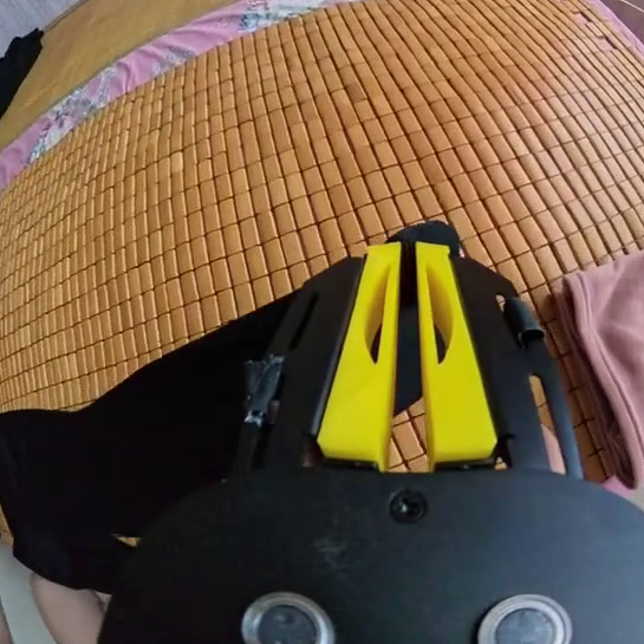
the point at <286, 101> z distance from camera (inches) = 16.6
measured depth of the point at <528, 265> (inches) = 12.0
the point at <268, 10> depth (from camera) (inches) = 18.9
